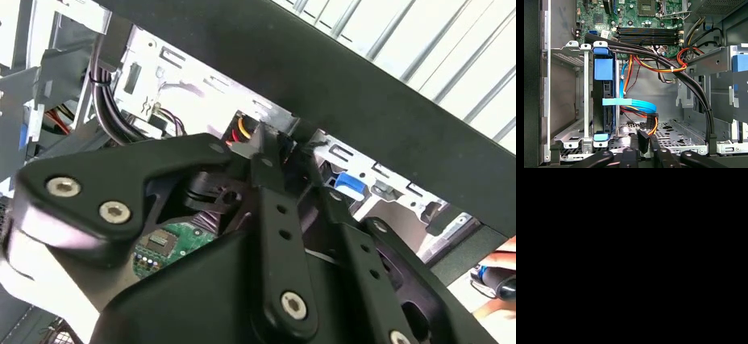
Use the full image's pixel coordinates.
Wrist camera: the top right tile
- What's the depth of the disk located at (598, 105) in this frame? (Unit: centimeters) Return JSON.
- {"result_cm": 17.3}
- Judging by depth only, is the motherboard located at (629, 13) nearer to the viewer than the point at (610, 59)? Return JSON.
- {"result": false}
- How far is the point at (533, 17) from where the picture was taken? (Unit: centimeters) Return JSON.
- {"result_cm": 14.9}
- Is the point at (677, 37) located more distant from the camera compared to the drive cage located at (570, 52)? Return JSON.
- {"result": true}
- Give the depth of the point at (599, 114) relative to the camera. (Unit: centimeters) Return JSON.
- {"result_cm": 17.4}
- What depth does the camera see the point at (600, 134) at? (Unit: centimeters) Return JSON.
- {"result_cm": 16.8}
